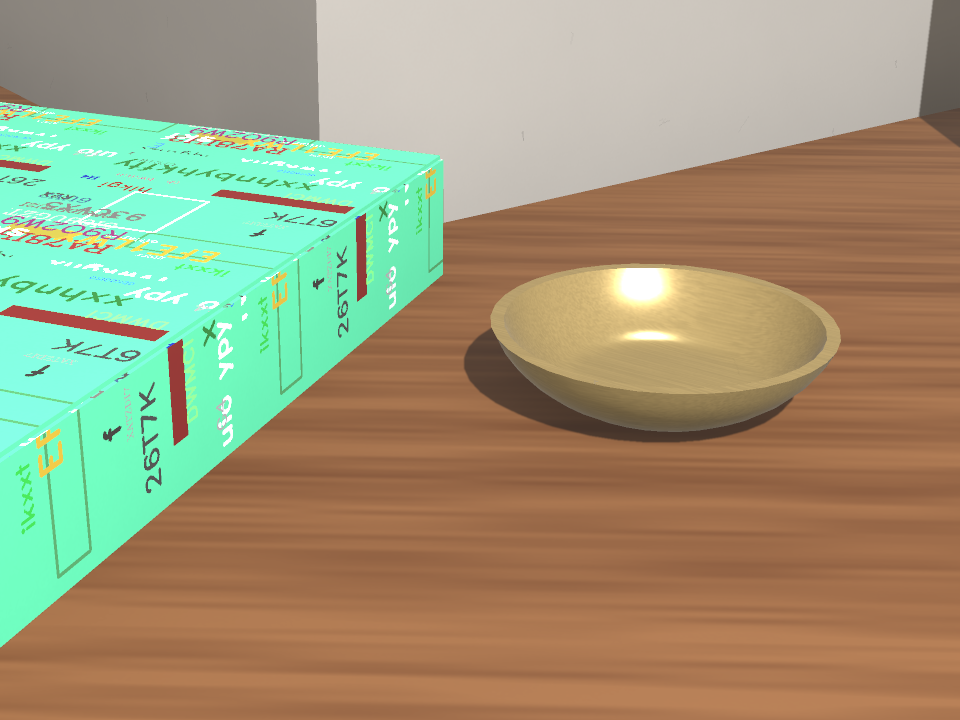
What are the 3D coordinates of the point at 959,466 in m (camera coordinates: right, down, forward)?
(0.101, 0.022, 0.346)

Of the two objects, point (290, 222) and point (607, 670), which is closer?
point (607, 670)

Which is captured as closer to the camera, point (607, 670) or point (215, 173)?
point (607, 670)

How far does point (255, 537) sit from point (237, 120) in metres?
0.206

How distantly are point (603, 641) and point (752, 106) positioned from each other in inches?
12.29

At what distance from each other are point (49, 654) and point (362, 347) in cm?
14.2

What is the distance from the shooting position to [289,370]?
1.205ft

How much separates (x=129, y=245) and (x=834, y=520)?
0.164 m

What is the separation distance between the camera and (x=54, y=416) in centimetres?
28.4

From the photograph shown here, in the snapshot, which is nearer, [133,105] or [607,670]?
[607,670]

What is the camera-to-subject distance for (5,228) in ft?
1.233

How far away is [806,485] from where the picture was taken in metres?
0.337

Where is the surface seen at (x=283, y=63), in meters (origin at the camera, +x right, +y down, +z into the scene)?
(-0.055, -0.083, 0.460)

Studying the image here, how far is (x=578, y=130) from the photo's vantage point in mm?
511

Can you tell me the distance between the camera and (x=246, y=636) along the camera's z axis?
282mm

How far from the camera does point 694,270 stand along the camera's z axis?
401 mm

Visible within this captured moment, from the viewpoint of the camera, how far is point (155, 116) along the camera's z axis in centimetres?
53.3
